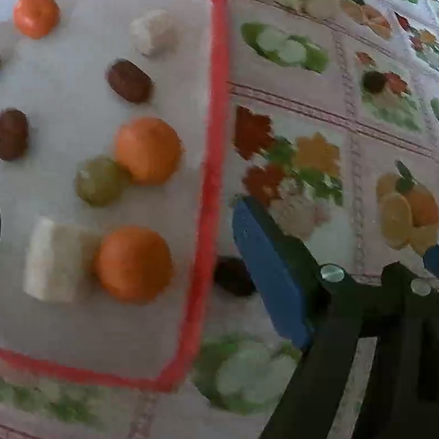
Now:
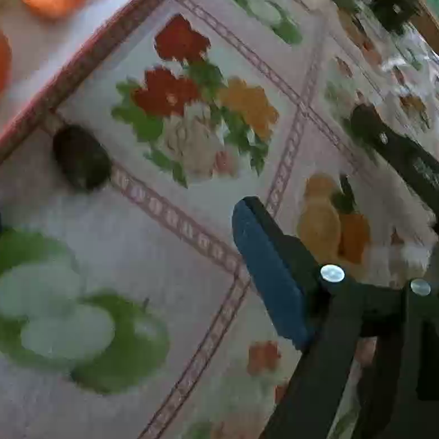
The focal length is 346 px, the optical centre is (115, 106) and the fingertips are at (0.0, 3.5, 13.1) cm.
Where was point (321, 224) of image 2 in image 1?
[396, 213]
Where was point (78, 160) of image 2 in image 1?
[234, 282]
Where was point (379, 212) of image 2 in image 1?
[433, 172]
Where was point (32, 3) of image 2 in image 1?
[147, 181]
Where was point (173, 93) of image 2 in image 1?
[267, 185]
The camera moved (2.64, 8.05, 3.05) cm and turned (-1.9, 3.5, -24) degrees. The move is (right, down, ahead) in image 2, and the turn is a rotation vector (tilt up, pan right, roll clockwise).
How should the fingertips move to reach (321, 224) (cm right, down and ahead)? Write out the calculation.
Same point in image 1: (396, 213)
Lens distortion: too large to triangulate
Depth by eye ~ 17.3 cm
Right of the camera ~ 12.4 cm
Down from the camera ~ 7.1 cm
From the fingertips = (right, down, depth) - fingertips = (12.4, 7.1, 17.3) - (0.0, 3.5, 13.1) = (12.4, 3.6, 4.2) cm
Would the fingertips close on that exact spot? no
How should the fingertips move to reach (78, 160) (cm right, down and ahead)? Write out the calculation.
Same point in image 1: (234, 282)
Lens distortion: too large to triangulate
Depth by eye ~ 12.7 cm
Right of the camera = (x - centre x) * depth / focal length = (78 - 115) * 12.7 / 346 = -1.4 cm
Down from the camera = (y - centre y) * depth / focal length = (160 - 106) * 12.7 / 346 = 2.0 cm
From the fingertips = (right, down, depth) - fingertips = (-1.4, 2.0, 12.7) - (0.0, 3.5, 13.1) = (-1.4, -1.5, -0.4) cm
Would the fingertips close on that exact spot? maybe
